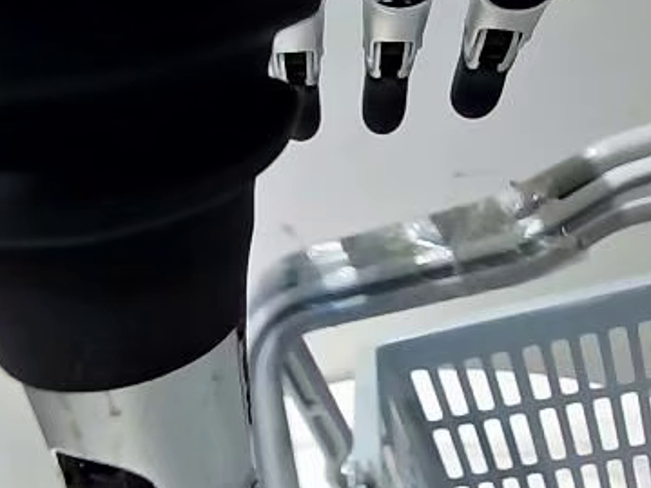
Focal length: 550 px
Which one is more in the foreground, the point at (x=131, y=262) or the basket wall at (x=617, y=423)?
=> the point at (x=131, y=262)
Which one is closer up, the point at (x=209, y=296) or the point at (x=437, y=180)?
=> the point at (x=209, y=296)
Quick one: how much further out is the point at (x=579, y=427) than the point at (x=213, y=351)?
=> 288 millimeters
I want to know how far the point at (x=22, y=283) is from the camera.
=> 60 millimeters
i need the depth for the point at (x=78, y=479)
=> 78 millimeters
